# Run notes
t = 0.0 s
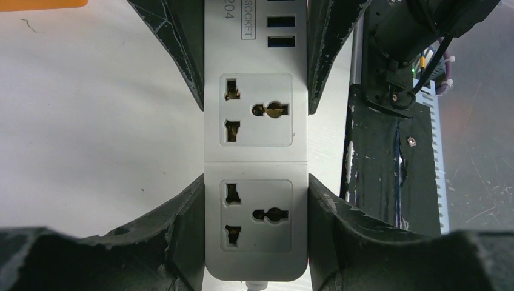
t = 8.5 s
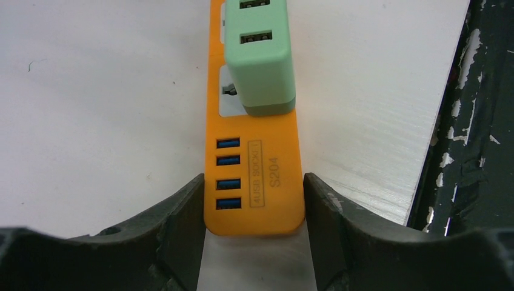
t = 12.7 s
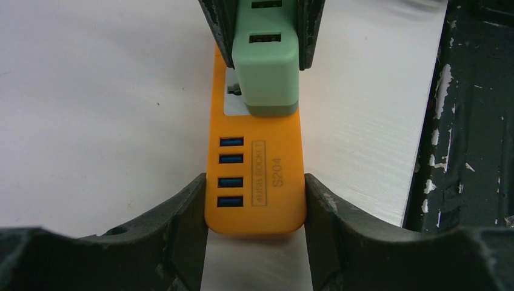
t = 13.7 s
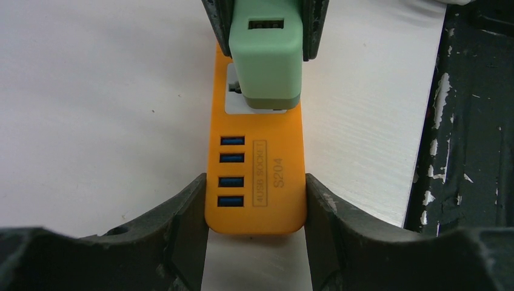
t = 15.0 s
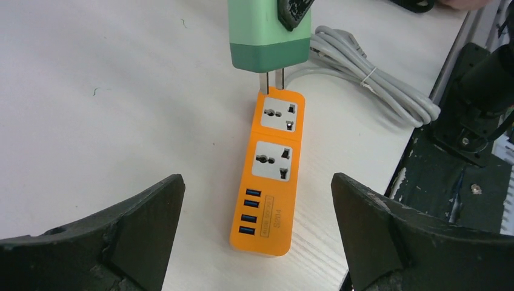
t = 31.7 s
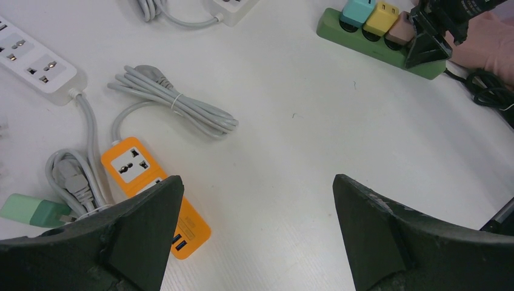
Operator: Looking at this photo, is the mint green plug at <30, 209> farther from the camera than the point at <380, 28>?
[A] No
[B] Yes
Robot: A
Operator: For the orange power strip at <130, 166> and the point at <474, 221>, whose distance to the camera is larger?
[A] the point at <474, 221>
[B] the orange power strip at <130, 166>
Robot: A
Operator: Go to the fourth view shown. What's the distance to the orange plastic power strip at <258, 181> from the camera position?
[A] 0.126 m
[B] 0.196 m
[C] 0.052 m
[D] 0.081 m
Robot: A
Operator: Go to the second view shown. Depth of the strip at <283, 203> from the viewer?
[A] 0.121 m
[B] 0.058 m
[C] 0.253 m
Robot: A
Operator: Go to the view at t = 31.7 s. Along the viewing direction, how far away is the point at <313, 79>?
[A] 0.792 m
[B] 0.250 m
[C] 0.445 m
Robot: C
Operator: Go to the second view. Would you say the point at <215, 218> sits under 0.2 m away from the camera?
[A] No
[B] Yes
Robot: B
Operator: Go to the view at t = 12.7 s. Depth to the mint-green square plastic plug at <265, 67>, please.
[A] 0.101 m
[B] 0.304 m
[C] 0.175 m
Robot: A
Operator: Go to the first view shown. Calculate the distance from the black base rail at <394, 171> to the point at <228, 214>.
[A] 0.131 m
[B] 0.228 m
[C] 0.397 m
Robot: B
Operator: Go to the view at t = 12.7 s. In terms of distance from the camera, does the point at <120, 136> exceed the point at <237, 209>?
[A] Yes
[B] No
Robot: A
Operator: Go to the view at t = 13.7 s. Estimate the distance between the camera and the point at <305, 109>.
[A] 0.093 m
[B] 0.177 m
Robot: B
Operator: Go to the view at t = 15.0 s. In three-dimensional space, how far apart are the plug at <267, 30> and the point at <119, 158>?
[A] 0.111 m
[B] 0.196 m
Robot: B
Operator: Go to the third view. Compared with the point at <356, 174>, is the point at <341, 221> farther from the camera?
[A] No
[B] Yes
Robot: A
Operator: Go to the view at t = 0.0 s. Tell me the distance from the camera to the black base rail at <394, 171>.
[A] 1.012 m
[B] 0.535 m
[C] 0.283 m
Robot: C
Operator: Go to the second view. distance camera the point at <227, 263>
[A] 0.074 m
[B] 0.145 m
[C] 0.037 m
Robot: B
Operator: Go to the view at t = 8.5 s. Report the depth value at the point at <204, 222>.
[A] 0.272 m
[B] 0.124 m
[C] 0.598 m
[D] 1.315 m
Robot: B
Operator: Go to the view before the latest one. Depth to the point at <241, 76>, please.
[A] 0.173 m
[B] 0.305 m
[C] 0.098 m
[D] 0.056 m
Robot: B
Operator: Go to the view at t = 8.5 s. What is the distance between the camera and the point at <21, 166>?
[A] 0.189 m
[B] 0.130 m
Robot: A
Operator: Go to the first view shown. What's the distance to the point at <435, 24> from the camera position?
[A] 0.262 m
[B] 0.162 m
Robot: A
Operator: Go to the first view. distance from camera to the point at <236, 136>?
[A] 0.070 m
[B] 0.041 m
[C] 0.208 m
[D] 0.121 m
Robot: D
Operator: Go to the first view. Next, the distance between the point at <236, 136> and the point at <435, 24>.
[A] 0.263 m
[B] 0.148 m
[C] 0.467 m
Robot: A
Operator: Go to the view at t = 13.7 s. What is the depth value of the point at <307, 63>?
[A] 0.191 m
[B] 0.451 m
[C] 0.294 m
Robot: A
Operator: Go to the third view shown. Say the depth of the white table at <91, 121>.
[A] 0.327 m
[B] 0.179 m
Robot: B
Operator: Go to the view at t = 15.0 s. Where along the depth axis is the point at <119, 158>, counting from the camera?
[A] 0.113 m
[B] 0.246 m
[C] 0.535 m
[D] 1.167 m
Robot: B
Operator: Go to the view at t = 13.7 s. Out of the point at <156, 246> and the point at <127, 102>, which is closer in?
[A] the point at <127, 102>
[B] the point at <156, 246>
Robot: B
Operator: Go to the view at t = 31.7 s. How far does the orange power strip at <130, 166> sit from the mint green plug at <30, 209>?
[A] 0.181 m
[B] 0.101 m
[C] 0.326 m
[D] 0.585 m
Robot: B
